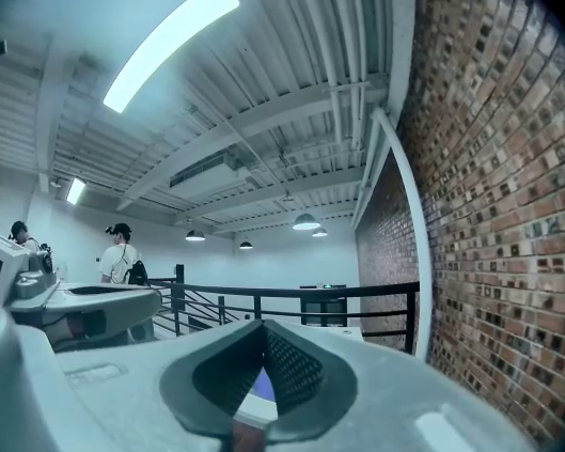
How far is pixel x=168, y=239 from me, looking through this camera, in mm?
4187
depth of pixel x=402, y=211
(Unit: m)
1.594
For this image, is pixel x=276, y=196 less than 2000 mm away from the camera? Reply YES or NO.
NO
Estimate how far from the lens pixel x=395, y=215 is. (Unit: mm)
1809
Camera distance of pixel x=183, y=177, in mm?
2428
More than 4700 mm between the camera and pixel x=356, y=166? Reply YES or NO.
NO
